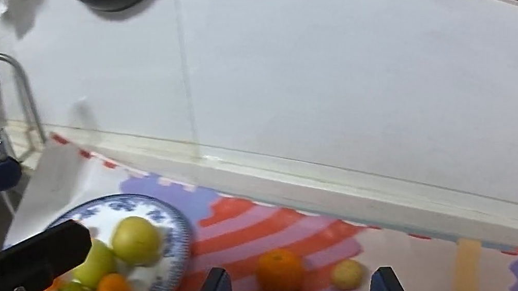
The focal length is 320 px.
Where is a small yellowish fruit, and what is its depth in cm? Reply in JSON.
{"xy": [347, 273], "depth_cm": 26.5}
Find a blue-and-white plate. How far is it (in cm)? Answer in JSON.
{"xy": [178, 246], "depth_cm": 30.1}
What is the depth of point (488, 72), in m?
0.219
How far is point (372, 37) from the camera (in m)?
0.239
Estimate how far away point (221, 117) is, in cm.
33.9
